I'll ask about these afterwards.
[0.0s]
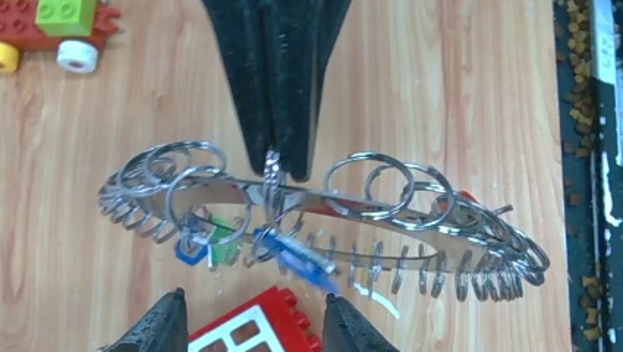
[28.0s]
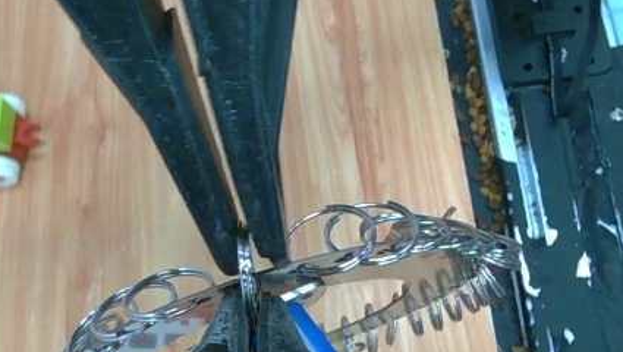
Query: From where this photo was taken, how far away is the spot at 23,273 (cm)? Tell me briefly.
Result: About 41.9 centimetres.
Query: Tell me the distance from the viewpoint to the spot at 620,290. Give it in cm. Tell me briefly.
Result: I'd estimate 39.4 centimetres.
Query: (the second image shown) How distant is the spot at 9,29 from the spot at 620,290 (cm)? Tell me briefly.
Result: About 47.8 centimetres.
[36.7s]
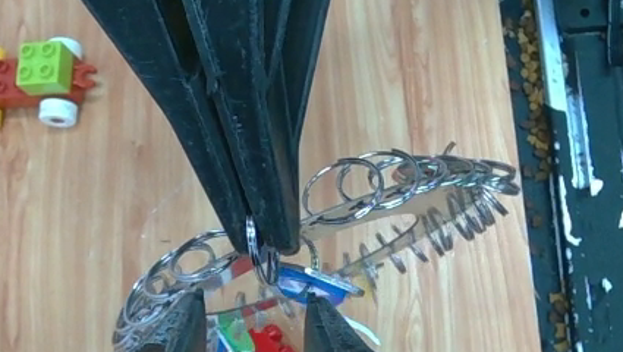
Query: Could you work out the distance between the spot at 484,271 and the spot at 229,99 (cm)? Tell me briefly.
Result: 31.6 centimetres
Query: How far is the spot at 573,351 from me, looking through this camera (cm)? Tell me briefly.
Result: Its depth is about 39.5 centimetres.
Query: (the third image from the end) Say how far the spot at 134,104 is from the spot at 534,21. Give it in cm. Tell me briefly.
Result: The distance is about 27.3 centimetres.
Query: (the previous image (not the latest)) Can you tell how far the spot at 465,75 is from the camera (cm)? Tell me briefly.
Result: Its depth is about 47.2 centimetres.
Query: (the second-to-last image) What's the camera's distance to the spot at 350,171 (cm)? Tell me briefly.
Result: Its depth is about 43.5 centimetres.
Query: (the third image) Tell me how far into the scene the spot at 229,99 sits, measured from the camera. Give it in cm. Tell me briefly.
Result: About 13.2 centimetres from the camera.
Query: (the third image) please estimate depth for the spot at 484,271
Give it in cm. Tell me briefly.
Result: Estimated at 41.1 centimetres.
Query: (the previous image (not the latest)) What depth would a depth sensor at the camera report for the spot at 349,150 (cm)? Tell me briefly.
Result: 44.1 centimetres.
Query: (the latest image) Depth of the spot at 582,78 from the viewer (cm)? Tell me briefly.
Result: Somewhere near 44.1 centimetres.
